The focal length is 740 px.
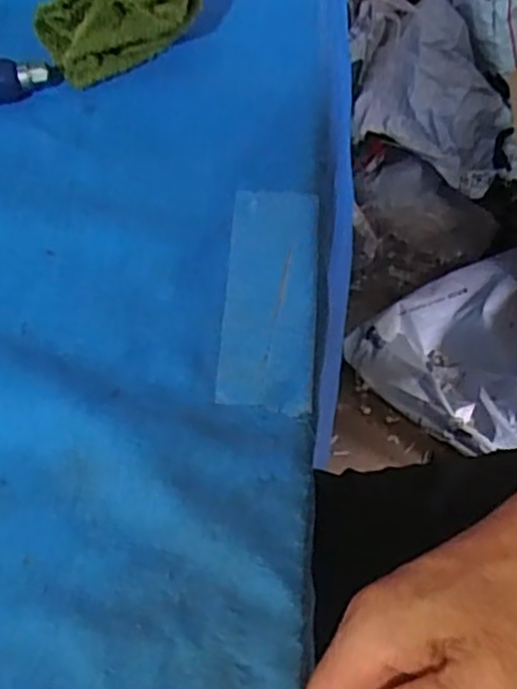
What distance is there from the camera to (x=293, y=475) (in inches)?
11.88

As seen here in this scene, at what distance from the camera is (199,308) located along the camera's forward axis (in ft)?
1.12

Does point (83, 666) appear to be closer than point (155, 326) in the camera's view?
Yes

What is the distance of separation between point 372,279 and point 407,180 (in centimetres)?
15.3

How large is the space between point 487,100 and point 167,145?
72.6 centimetres

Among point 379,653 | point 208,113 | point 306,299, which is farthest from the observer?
point 208,113

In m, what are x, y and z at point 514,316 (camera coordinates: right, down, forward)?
(0.349, -0.038, 1.004)

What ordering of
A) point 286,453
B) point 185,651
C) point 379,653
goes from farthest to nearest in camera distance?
point 286,453, point 185,651, point 379,653

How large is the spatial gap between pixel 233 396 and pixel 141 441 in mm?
44

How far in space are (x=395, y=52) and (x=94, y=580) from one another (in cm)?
83.7

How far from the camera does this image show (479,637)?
0.23 metres

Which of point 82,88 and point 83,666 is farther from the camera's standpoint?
point 82,88

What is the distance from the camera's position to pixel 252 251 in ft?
1.16

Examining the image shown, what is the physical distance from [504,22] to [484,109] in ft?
0.34

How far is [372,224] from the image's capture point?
99.4 cm

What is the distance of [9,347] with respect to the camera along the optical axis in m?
0.34

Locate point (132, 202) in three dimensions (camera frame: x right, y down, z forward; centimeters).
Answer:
(-6.1, -6.9, 36.8)

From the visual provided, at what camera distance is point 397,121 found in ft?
3.17

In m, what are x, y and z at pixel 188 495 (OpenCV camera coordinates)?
(-0.028, 0.061, 0.296)

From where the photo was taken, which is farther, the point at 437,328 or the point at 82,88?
the point at 437,328

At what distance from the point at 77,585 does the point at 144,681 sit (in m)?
0.04

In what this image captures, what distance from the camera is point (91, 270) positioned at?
0.35 m

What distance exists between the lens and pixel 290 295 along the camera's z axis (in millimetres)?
339
